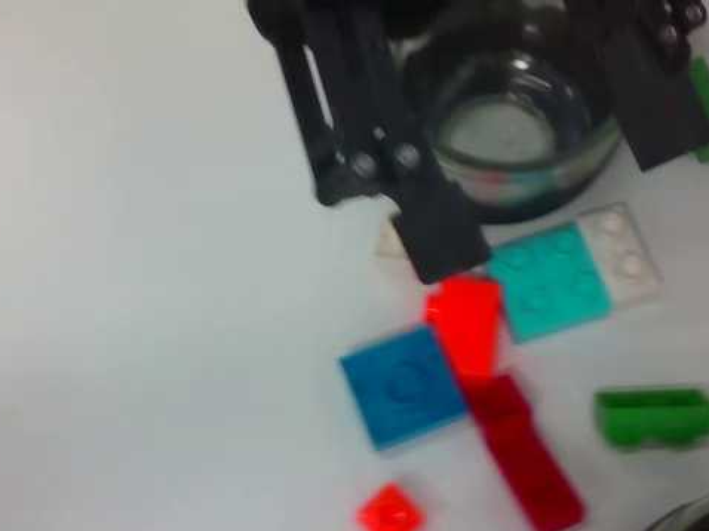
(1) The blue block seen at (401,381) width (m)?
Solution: 0.031 m
